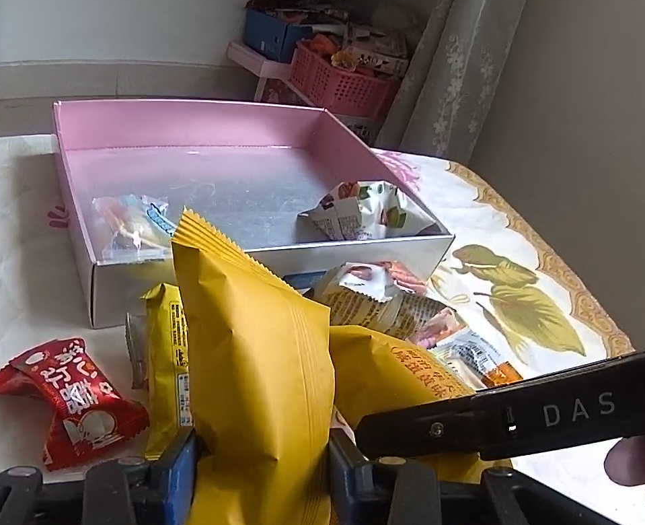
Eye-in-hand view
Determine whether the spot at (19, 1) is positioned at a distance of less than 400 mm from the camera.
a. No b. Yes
a
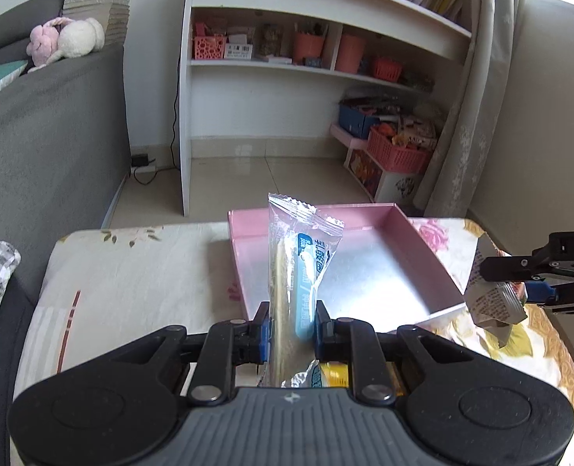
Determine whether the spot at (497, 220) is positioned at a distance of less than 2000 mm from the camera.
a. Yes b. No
a
